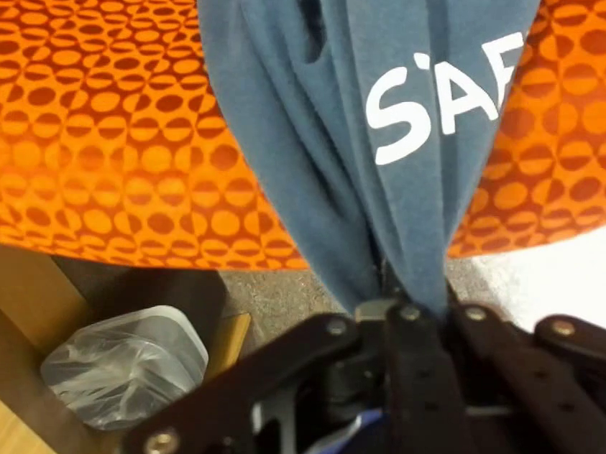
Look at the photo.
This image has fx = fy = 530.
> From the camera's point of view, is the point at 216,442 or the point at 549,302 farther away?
the point at 549,302
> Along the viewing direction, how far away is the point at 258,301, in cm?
173.7 cm
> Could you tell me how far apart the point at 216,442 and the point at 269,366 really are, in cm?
2.1 cm
